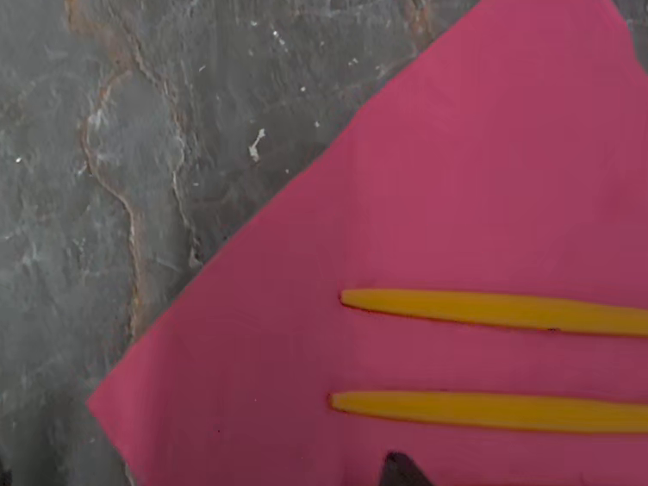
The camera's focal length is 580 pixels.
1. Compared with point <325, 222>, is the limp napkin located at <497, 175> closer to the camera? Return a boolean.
False
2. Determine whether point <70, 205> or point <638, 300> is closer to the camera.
Point <70, 205>
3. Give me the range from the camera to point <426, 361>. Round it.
17 centimeters
